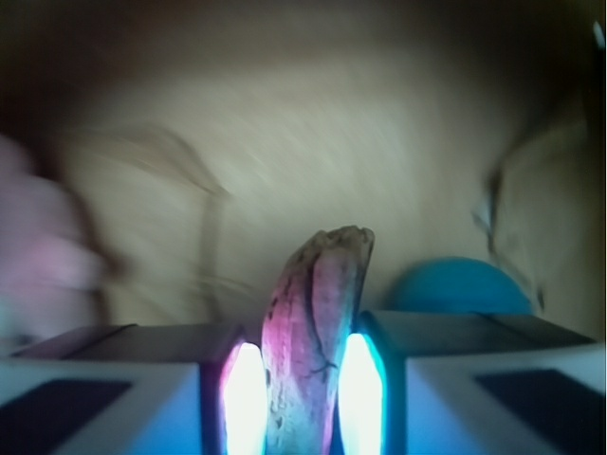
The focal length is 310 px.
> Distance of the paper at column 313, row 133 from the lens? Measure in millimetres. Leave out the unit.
131
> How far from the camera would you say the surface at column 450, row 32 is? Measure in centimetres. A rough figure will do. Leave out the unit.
13
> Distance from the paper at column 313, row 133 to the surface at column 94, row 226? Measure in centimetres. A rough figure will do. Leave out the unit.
11
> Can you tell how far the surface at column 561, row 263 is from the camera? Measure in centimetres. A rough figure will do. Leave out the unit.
13
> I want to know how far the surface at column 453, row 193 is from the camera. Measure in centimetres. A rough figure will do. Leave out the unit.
13
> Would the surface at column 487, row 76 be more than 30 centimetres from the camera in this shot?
no
